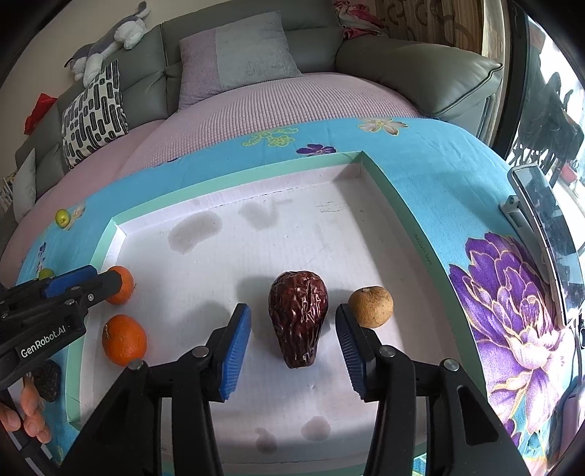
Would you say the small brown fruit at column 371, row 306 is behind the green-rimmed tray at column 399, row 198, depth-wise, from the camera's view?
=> no
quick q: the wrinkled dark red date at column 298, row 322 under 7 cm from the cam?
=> no
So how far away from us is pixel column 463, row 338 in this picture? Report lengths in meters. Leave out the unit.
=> 0.092
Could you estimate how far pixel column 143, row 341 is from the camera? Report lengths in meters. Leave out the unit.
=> 0.127
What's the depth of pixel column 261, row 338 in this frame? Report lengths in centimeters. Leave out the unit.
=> 13.4
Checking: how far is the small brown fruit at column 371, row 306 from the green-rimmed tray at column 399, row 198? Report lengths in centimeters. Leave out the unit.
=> 8.8
